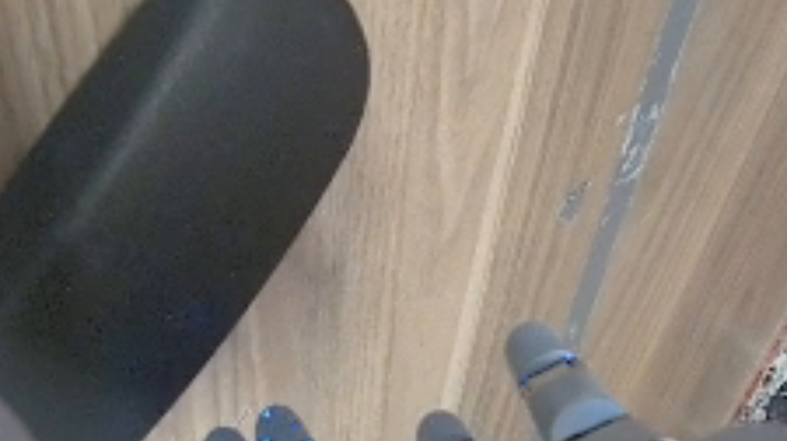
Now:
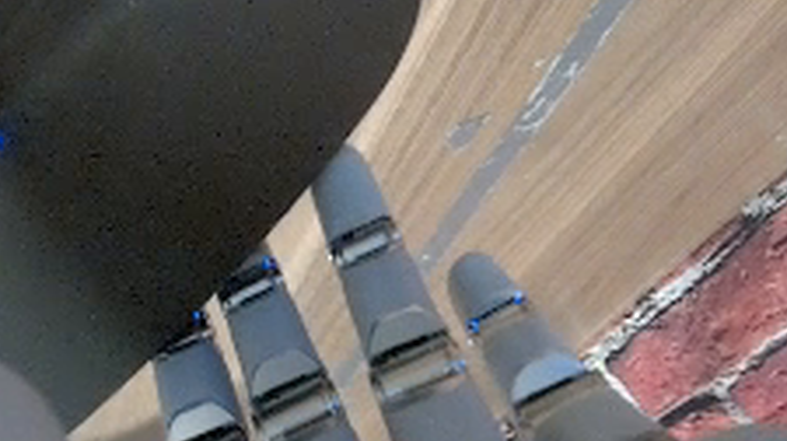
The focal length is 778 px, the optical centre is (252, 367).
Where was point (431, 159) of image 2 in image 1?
[549, 237]
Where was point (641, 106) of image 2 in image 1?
[733, 116]
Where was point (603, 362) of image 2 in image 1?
out of view
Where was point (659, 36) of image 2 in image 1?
[726, 51]
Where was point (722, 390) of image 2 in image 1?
out of view
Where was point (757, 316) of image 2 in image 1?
out of view
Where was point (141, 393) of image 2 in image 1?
out of view
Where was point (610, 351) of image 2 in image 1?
out of view
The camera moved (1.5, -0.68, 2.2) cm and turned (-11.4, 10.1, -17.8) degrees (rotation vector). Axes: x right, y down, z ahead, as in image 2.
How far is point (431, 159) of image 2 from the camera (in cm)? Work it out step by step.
Same point in image 1: (549, 237)
Lens distortion: small, but non-square pixels can throw off triangulation
Estimated depth ≈ 31.0 cm
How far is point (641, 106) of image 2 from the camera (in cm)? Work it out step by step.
Same point in image 1: (733, 116)
Lens distortion: small, but non-square pixels can throw off triangulation
Estimated depth ≈ 34.0 cm
